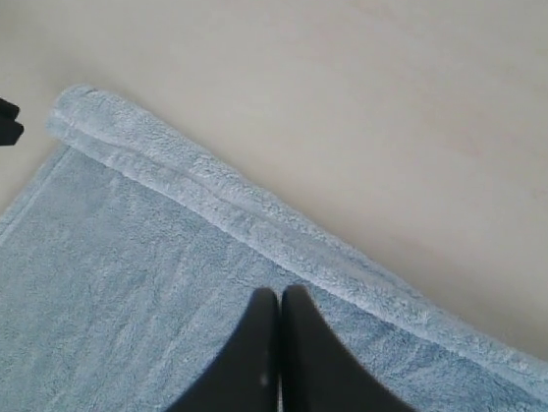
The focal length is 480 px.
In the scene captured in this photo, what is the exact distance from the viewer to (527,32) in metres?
0.29

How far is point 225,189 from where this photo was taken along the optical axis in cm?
33.7

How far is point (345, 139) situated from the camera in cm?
31.9

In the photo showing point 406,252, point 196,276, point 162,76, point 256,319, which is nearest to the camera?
point 256,319

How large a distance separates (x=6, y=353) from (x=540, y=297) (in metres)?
0.35

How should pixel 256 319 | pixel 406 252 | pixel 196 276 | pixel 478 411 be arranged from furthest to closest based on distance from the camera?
1. pixel 196 276
2. pixel 406 252
3. pixel 478 411
4. pixel 256 319

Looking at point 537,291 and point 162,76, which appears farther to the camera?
point 162,76

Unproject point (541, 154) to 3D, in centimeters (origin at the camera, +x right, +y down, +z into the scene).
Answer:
(14.3, -2.7, 25.9)

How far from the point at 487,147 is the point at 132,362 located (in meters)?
0.26

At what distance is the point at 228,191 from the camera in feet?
1.10

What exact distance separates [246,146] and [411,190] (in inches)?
4.96

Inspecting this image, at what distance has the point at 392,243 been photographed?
278 mm

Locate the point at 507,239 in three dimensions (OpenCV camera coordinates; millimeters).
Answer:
(120, 17, 251)

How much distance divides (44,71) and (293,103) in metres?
0.28

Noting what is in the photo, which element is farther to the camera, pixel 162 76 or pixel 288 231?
pixel 162 76

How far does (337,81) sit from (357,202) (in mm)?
96

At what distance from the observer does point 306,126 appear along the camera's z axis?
0.34 meters

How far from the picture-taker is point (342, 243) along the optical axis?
0.958 ft

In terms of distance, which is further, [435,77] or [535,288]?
[435,77]

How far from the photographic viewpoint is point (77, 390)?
1.073 feet

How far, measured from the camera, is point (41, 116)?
44.7cm

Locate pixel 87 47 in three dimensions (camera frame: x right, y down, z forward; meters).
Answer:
(-0.181, -0.154, 0.473)

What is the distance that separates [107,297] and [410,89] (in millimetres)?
250
